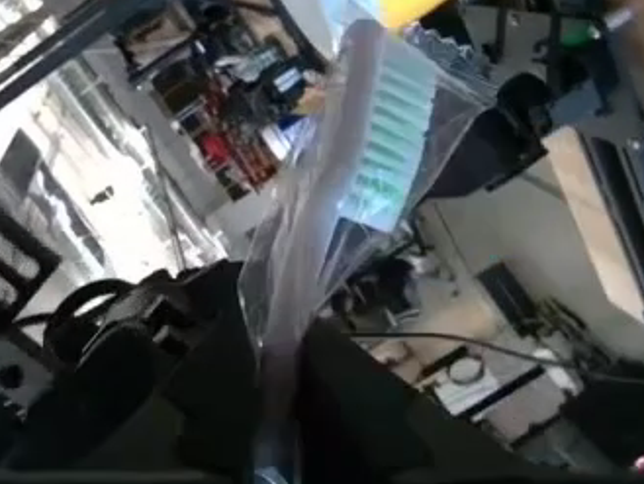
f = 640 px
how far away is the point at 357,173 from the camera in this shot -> 0.101 m
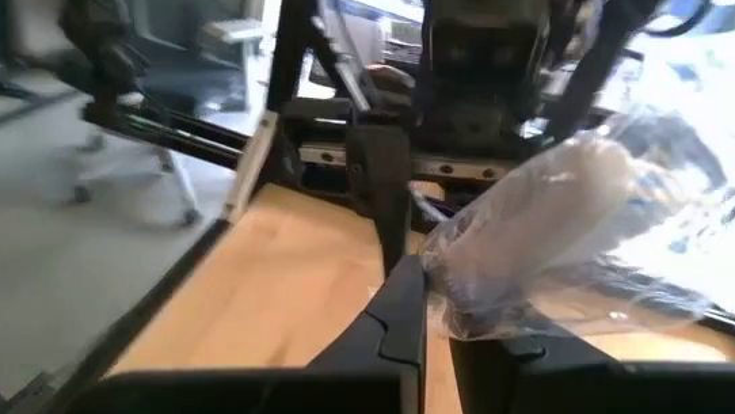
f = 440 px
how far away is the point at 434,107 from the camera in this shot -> 0.211 m
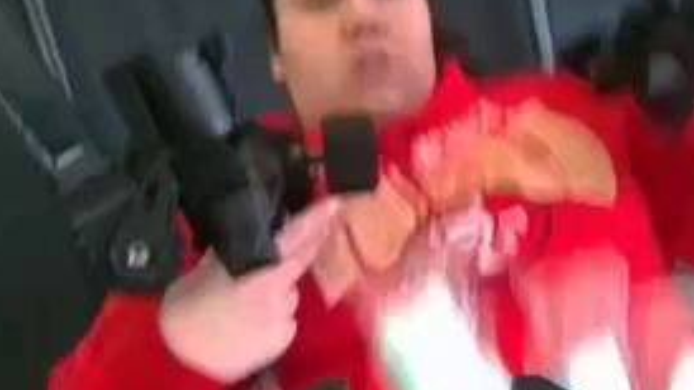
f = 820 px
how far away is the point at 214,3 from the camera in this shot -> 2.178 m
